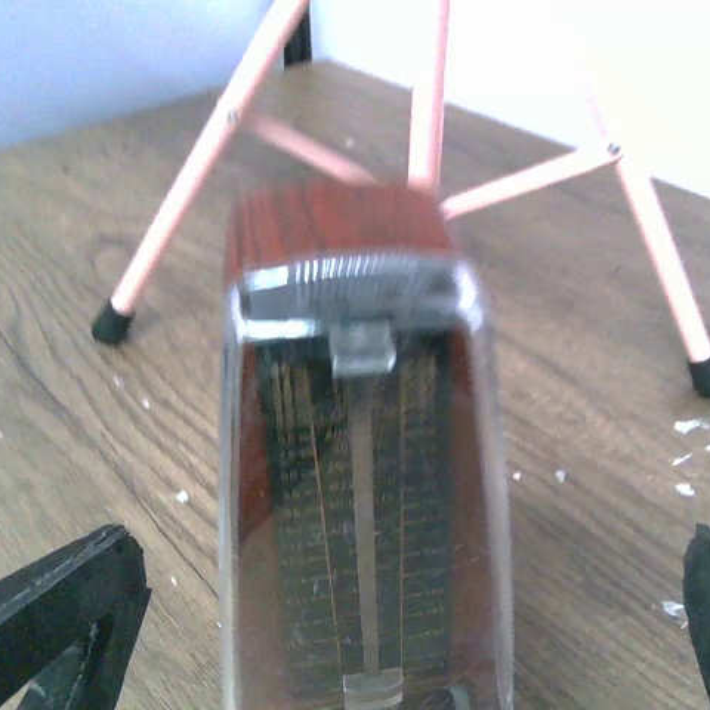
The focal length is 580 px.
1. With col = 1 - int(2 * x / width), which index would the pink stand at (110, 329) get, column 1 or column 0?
column 1
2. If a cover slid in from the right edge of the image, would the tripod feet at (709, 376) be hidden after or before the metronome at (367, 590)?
before
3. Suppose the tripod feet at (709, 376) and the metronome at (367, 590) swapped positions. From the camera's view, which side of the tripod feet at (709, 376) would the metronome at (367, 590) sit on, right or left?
right
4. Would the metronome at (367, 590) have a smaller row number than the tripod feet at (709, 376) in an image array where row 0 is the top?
no
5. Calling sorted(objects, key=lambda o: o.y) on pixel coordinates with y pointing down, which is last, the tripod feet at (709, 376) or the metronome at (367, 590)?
the metronome
